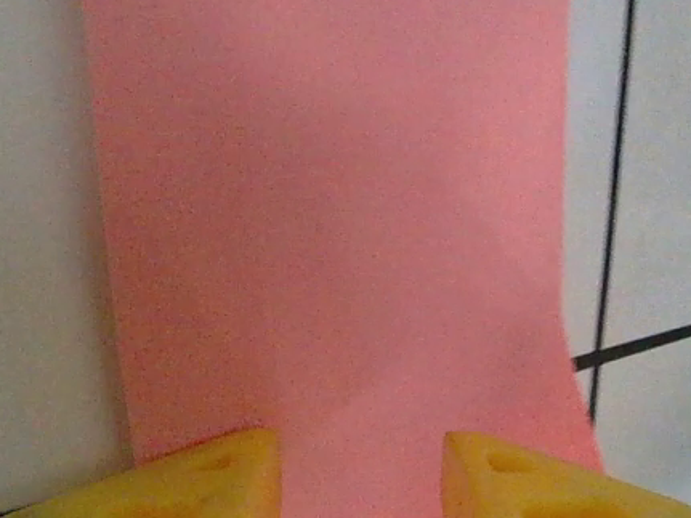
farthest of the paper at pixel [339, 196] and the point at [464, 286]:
the point at [464, 286]
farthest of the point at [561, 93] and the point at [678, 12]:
the point at [678, 12]
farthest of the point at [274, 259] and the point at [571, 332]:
the point at [571, 332]
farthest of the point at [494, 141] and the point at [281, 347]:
the point at [494, 141]
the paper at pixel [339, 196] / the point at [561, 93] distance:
6 centimetres
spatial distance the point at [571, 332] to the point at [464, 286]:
4 centimetres
